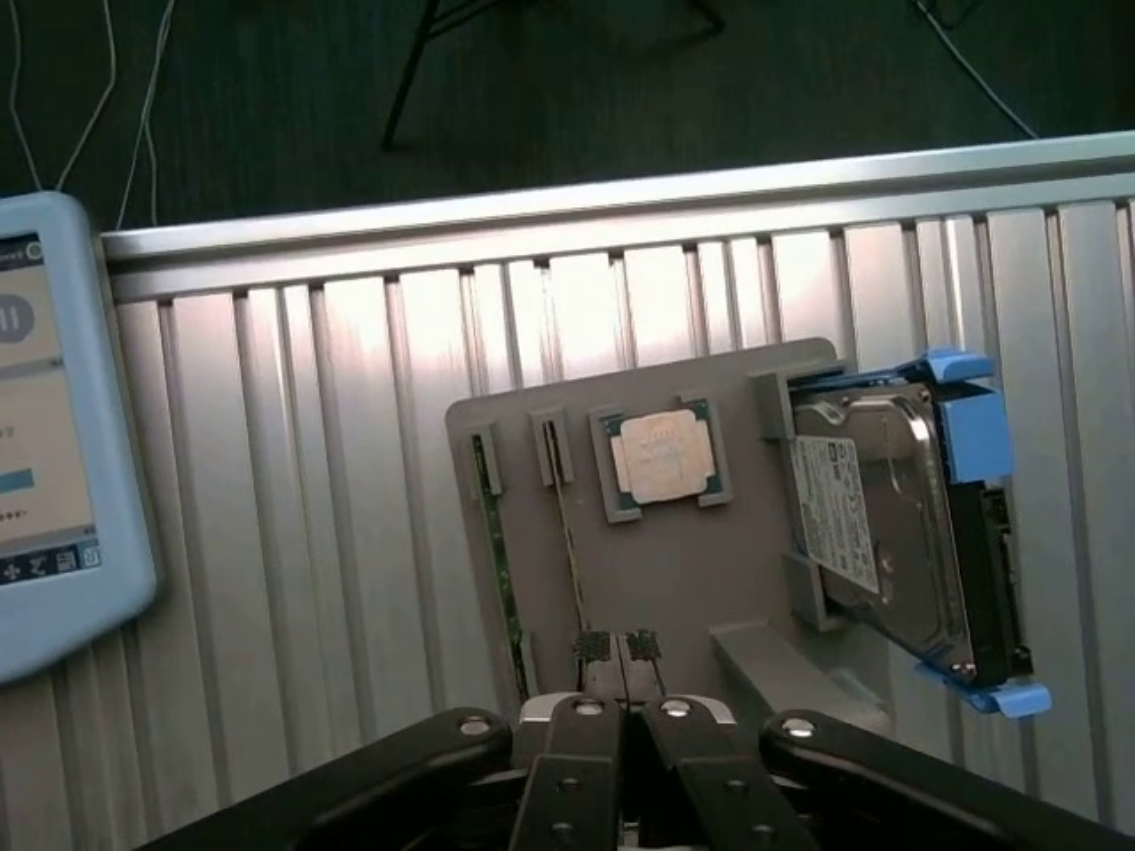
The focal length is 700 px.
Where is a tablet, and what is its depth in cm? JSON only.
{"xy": [45, 445], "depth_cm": 33.4}
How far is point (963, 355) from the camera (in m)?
0.213
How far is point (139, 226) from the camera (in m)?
1.186
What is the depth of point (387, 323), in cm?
36.9
